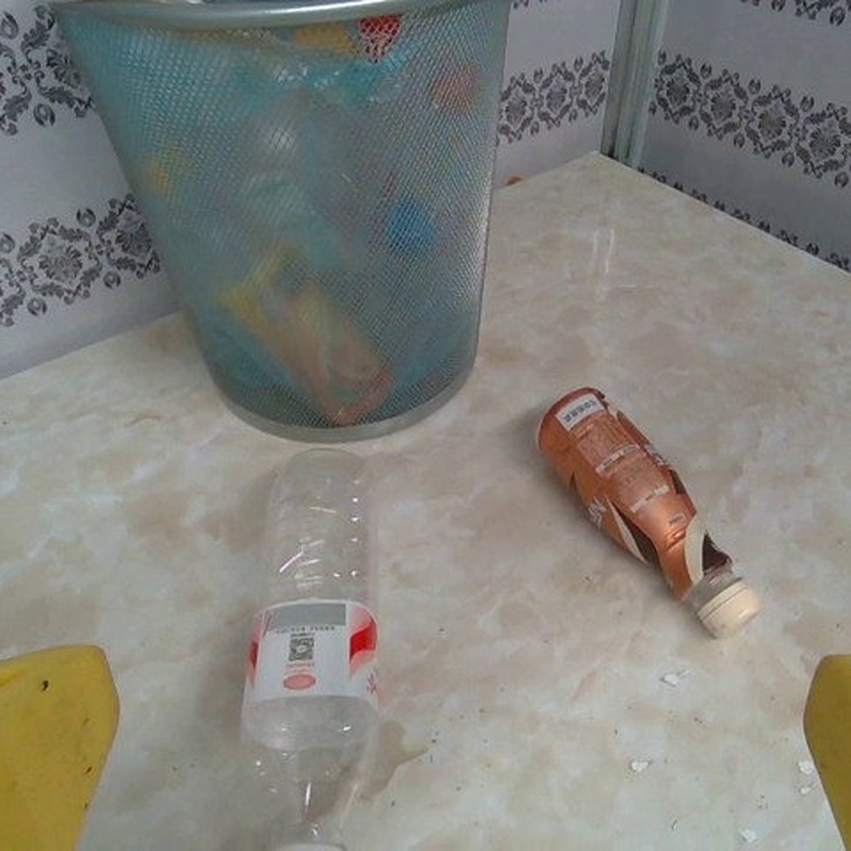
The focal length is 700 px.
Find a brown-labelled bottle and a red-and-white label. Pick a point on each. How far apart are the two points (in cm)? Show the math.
Brown-labelled bottle: at (635, 497), depth ~ 39.7 cm
Red-and-white label: at (312, 621), depth ~ 33.0 cm
Difference in the image plane ~ 17.8 cm
Depth difference = 39.7 - 33.0 = 6.7 cm
Total distance = sqrt(difference in the image plane**2 + depth difference**2) = sqrt(17.8**2 + 6.7**2) = 19.0 cm
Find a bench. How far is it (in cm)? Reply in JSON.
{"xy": [821, 355], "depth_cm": 56.1}
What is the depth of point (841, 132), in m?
0.663
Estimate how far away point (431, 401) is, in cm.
50.5
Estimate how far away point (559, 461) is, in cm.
43.1
